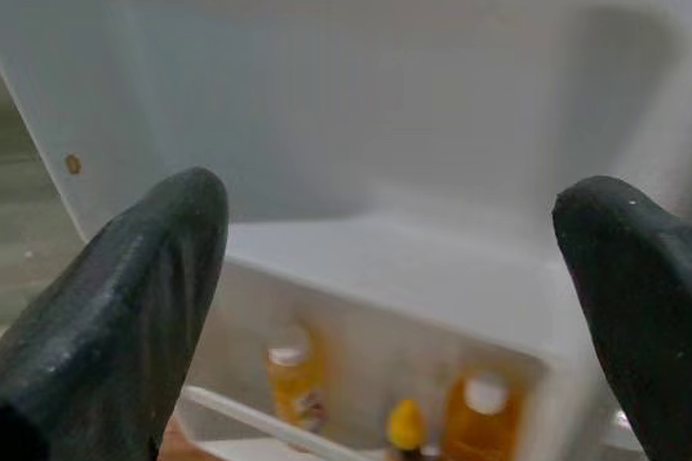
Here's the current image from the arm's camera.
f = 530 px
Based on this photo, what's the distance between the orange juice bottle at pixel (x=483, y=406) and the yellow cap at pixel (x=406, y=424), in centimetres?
Roughly 8.4 cm.
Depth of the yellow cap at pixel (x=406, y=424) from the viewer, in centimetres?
Roughly 45.8 cm.
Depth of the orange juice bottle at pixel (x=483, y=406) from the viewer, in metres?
Roughly 0.407 m.
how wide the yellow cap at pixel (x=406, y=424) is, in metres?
Roughly 0.033 m.
